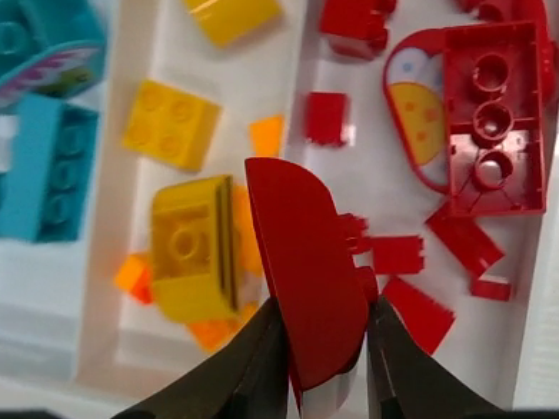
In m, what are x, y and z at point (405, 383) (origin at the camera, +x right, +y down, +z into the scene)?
(0.019, 0.027, 0.084)

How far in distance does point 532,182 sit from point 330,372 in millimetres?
107

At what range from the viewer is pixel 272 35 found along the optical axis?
25.8 centimetres

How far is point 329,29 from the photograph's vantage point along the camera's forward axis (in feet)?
0.72

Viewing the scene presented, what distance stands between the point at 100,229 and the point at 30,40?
8.3cm

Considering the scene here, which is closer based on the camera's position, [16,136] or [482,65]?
[482,65]

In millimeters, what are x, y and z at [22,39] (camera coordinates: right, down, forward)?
(-104, -69, 248)

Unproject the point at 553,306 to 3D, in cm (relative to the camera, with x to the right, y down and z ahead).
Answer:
(11.8, 4.2, 22.8)

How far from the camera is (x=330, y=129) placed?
237mm

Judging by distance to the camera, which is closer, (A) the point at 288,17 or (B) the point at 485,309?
(B) the point at 485,309

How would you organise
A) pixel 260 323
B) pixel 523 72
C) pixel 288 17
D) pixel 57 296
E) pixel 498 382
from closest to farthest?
pixel 260 323
pixel 523 72
pixel 498 382
pixel 288 17
pixel 57 296

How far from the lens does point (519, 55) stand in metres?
0.18

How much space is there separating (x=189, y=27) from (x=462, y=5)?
124 millimetres

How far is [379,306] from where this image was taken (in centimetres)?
13.0

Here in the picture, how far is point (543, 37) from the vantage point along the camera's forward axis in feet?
0.64

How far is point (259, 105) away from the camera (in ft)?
0.85

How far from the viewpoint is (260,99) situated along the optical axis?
260 mm

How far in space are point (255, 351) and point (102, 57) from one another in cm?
19.5

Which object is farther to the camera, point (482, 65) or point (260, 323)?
point (482, 65)

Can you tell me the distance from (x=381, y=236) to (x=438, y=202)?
0.095 ft

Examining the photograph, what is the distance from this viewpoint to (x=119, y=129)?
258mm

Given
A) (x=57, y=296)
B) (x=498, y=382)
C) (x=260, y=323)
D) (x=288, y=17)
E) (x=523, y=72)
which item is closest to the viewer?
(x=260, y=323)

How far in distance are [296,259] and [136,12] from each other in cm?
17.3
